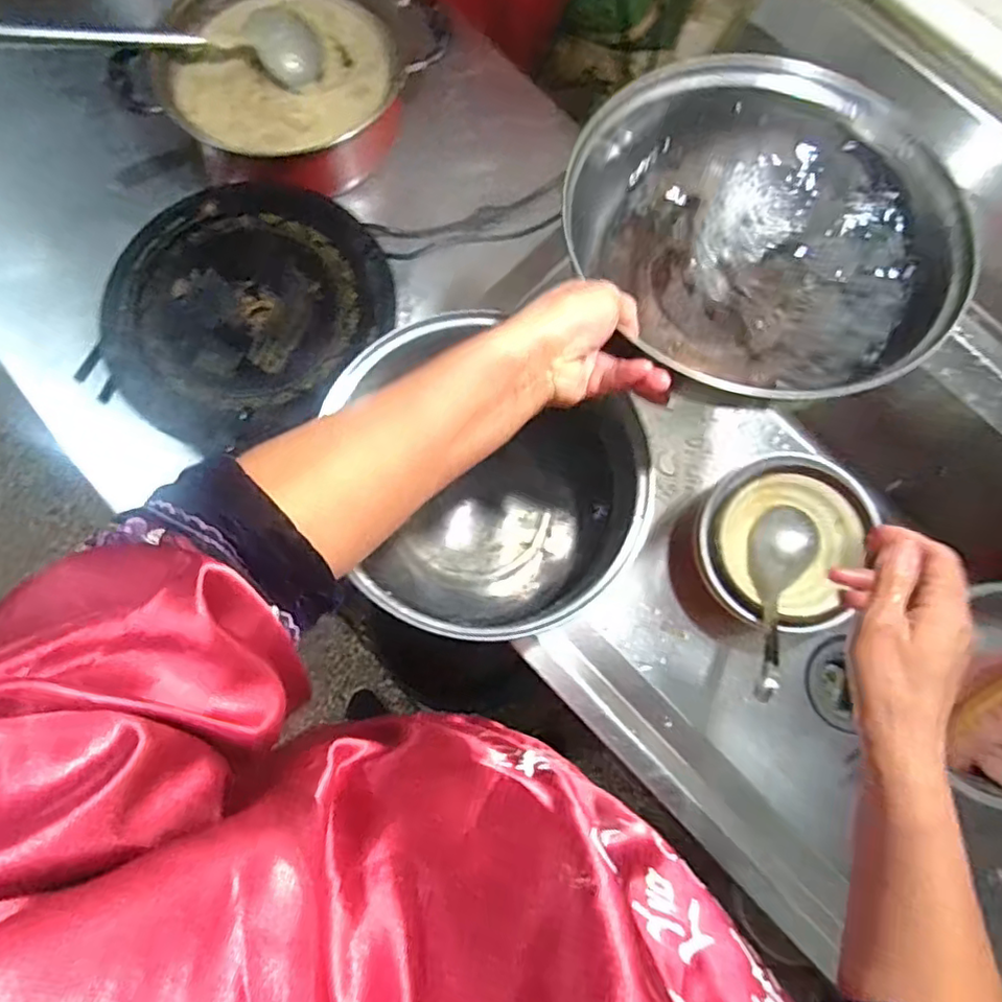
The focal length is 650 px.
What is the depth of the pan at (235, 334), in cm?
63.2
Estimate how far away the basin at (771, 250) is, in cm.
47.9
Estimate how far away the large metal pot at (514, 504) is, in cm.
55.2
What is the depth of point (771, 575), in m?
0.665
